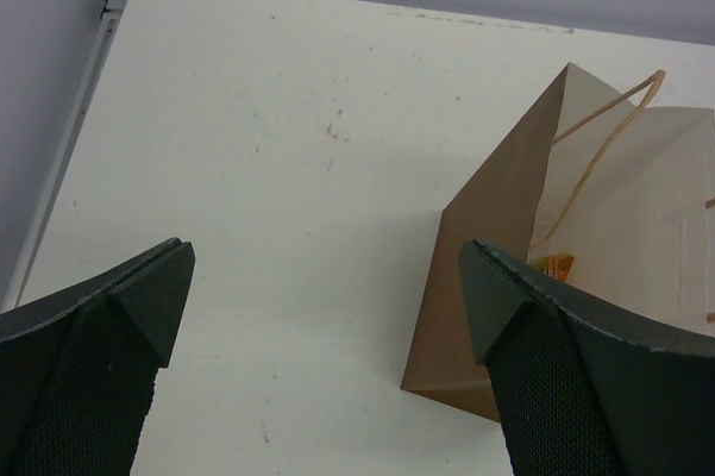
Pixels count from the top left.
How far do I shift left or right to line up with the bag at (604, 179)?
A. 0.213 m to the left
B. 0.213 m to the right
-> B
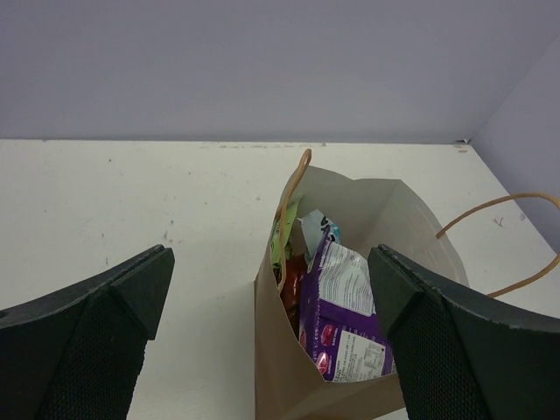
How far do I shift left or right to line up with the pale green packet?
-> 0.017 m to the right
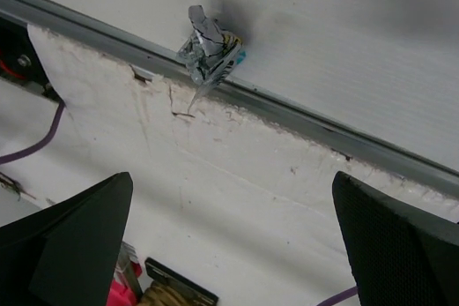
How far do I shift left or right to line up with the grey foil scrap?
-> 0.012 m to the left
